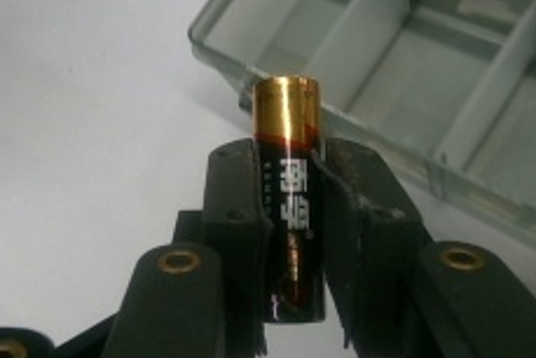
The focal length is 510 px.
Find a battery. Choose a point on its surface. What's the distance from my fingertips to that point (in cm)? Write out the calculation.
Where the fingertips would meet: at (292, 223), depth ≈ 11.2 cm
Battery: at (284, 94), depth ≈ 9.1 cm
Ahead = object depth - fingertip depth = 9.1 - 11.2 = -2.1 cm
Right of the fingertips ≈ -0.3 cm
Down from the fingertips ≈ -2.4 cm
Distance = √(ahead² + right² + down²) = √((-2.1)² + (-0.3)² + (-2.4)²) = 3.2 cm
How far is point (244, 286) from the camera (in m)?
0.074
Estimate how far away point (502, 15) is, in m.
0.169
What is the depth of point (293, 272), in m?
0.089
